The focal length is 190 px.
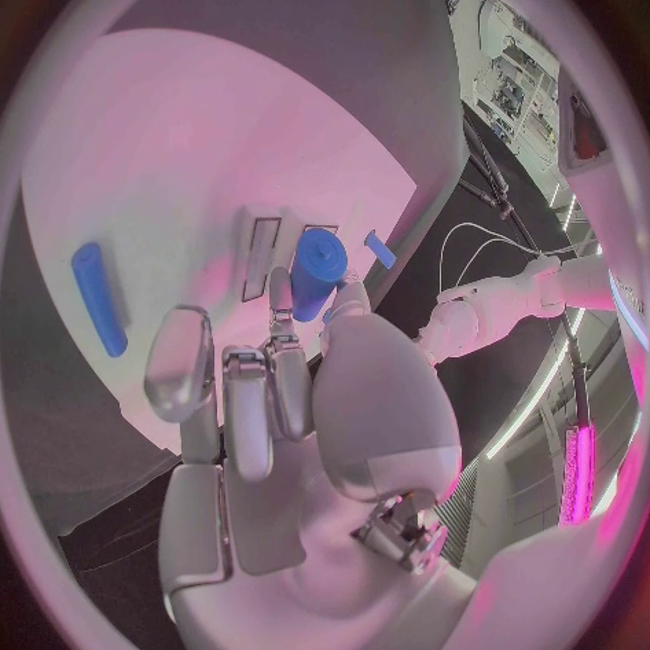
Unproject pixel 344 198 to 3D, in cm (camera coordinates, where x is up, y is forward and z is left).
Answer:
(9.1, 15.4, -1.8)

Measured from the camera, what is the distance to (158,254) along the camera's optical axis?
0.07 metres

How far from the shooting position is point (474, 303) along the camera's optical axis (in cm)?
30.0

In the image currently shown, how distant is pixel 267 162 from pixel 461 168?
63.1 centimetres

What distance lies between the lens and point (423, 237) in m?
0.59

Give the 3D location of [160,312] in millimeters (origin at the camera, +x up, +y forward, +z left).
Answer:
(6, 87, 101)

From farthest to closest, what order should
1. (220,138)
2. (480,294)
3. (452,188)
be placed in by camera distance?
(452,188)
(480,294)
(220,138)

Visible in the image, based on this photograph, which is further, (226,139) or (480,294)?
(480,294)

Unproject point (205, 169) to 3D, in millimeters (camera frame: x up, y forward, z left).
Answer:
(58, 64, 55)

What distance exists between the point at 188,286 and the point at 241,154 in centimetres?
6.9

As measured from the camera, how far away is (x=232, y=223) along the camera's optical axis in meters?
0.09

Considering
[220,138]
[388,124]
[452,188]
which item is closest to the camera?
[220,138]

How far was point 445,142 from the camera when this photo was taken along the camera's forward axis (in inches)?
8.91

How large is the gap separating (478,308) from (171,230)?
43.9cm

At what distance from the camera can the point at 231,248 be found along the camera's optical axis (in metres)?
0.10

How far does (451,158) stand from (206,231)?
0.48 metres

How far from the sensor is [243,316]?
0.514ft

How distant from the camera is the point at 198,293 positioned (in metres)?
0.10

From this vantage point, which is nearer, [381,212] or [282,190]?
[282,190]

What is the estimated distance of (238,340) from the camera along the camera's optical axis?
172mm

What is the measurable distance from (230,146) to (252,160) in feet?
0.05

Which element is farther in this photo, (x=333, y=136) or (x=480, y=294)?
(x=480, y=294)

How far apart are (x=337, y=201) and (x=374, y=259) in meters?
0.19
